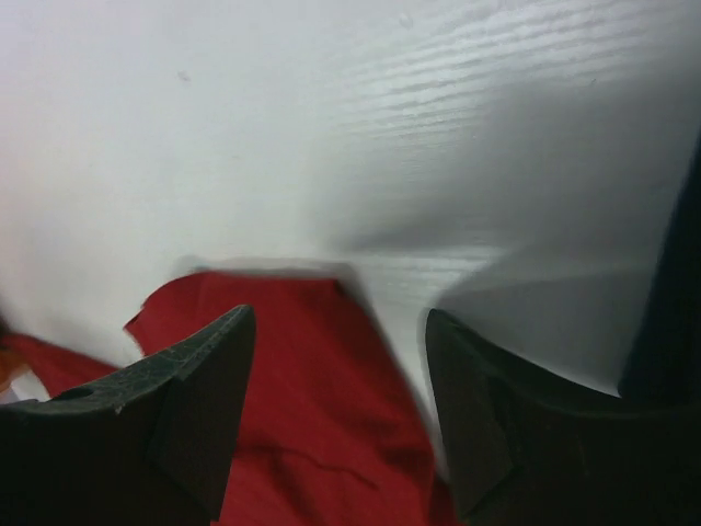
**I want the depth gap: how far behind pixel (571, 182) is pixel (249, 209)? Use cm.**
approx. 7.1 centimeters

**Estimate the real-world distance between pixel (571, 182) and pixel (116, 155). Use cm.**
approx. 20.3 centimeters

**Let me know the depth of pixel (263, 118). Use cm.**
approx. 14.8 centimeters

